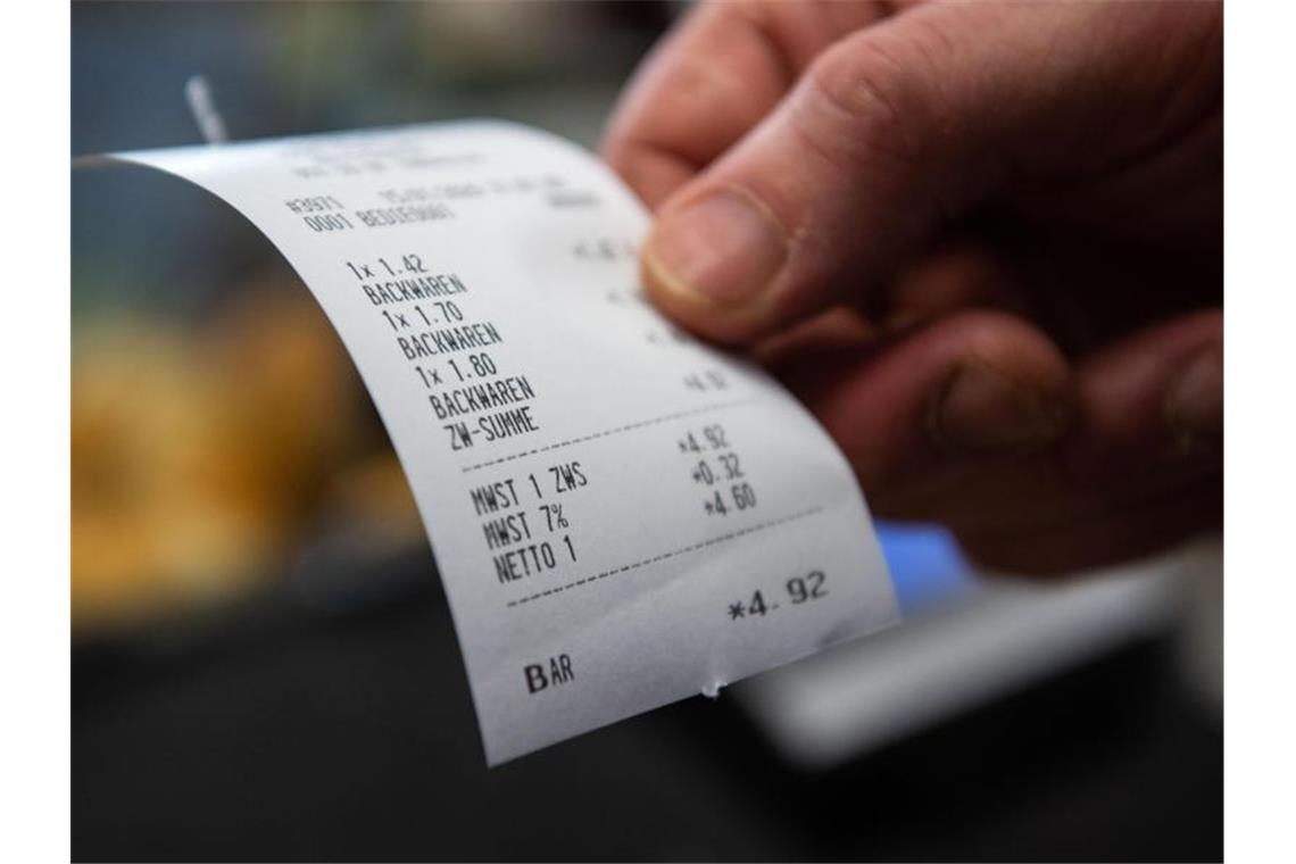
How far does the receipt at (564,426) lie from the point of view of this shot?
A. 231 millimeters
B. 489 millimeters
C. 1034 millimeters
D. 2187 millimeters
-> A
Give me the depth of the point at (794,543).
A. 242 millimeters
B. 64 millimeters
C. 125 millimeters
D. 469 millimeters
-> A
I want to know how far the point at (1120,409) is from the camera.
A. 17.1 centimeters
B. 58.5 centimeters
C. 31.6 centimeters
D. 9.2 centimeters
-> C
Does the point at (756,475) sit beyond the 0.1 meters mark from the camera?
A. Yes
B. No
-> A
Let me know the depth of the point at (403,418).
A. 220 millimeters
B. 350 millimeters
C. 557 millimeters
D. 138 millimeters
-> A
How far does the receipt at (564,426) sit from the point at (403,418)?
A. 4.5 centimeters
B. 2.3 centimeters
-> B
